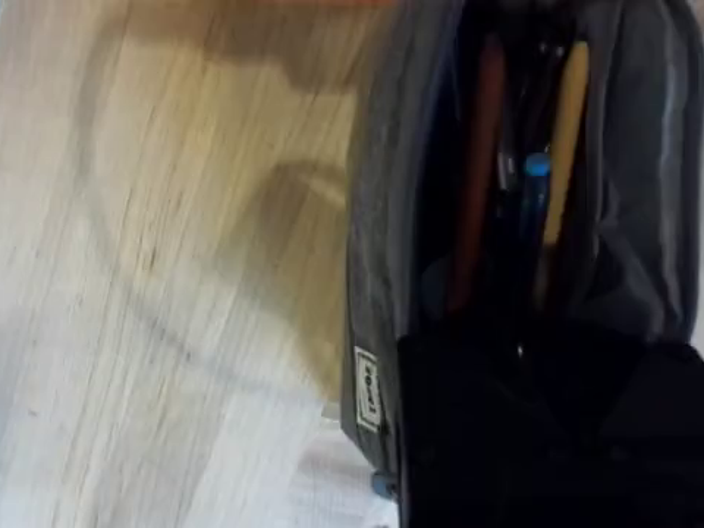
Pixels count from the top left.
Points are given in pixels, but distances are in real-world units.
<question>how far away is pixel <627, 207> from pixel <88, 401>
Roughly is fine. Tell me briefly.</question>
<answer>The distance is about 27 centimetres.</answer>
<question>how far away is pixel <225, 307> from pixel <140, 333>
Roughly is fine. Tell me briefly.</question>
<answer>The distance is about 4 centimetres.</answer>
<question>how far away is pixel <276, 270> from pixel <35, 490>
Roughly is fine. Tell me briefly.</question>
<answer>The distance is about 19 centimetres.</answer>
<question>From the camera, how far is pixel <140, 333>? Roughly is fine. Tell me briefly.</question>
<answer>Maybe 27 centimetres.</answer>
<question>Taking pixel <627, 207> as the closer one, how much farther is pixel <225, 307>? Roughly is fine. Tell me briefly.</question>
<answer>8 centimetres.</answer>
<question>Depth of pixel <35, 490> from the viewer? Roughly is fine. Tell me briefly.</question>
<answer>It's roughly 30 centimetres from the lens.</answer>
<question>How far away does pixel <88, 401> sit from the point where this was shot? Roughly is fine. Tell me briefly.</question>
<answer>It's 28 centimetres away.</answer>
